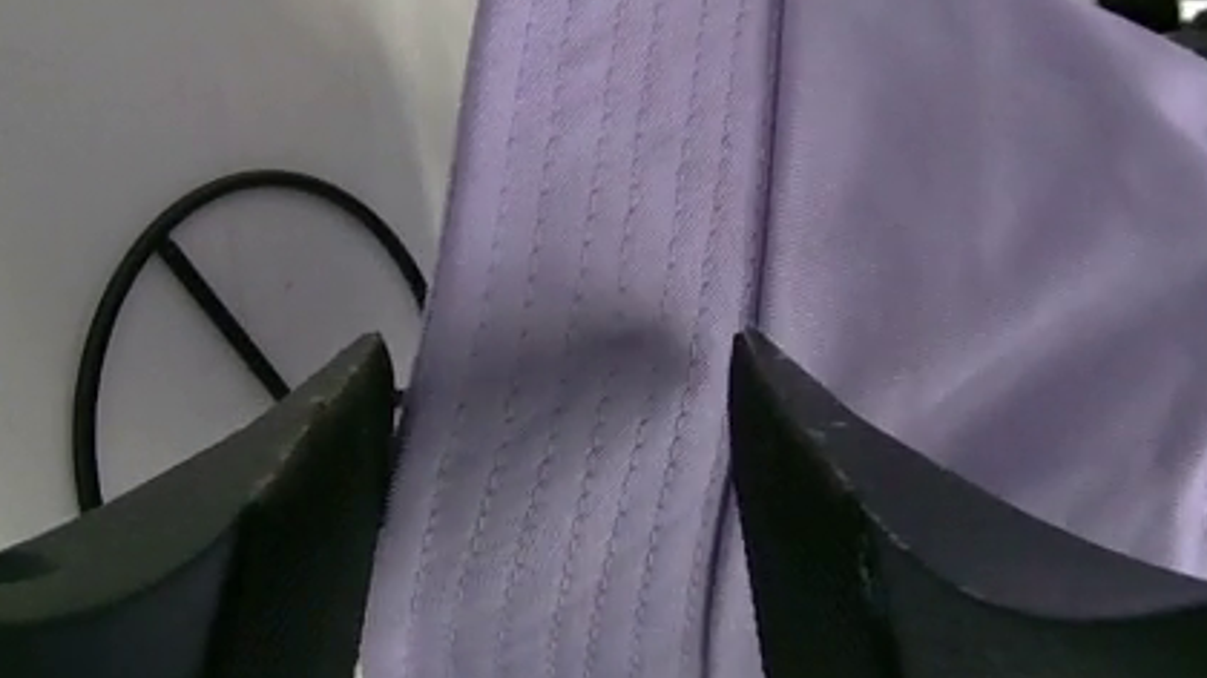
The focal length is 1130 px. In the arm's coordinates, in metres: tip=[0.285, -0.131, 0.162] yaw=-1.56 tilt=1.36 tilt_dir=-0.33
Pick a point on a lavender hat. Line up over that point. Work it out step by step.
Lavender hat: pixel (785, 116)
Going straight down, the gripper lands at: (512, 366)
Error right in the picture ≈ 0.037 m
Error up in the picture ≈ 0.044 m
Picture right, in the arm's axes = (cos(yaw), sin(yaw)) = (cos(-1.56), sin(-1.56)) = (0.011, -1.000)
Picture up, in the arm's axes = (-sin(yaw), cos(yaw)) = (1.000, 0.011)
Move = error right · picture right + error up · picture up = 0.037 · (0.011, -1.000) + 0.044 · (1.000, 0.011) = (0.044, -0.037) m
Target = tip + move = (0.285, -0.131) + (0.044, -0.037) = (0.329, -0.168) m
Length of the move = √(0.044² + (-0.037)²) = 0.057 m
Lined up to begin with (within 0.02 m)? 0.057 ≥ 0.02, so no
